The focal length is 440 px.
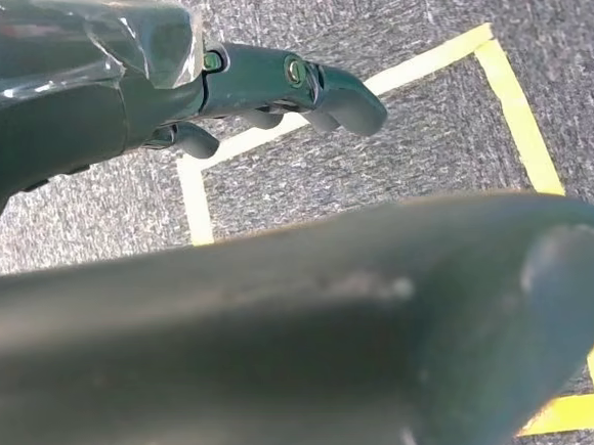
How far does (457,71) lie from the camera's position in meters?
0.46

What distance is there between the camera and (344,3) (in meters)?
0.49

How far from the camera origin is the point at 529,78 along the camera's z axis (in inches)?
17.51

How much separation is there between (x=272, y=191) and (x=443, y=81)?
22.1cm

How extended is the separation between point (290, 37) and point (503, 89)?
23.7 cm

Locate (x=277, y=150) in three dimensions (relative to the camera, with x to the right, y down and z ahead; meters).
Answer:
(-0.025, -0.085, 0.524)

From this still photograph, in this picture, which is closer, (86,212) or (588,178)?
(588,178)

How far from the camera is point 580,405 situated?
1.454 feet

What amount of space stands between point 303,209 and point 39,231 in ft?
1.35

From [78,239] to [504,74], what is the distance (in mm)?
572

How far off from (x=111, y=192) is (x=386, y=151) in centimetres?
37.1

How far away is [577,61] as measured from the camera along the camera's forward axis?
1.419 feet

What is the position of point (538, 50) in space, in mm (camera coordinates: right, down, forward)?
(234, -168, 441)

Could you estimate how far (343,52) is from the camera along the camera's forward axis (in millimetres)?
496

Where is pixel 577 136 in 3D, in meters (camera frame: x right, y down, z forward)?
(0.267, -0.082, 0.435)

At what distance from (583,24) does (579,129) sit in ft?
0.32

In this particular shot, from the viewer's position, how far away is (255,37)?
52.6 cm

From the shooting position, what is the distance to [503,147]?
0.45m

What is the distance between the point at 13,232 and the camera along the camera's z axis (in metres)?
0.65
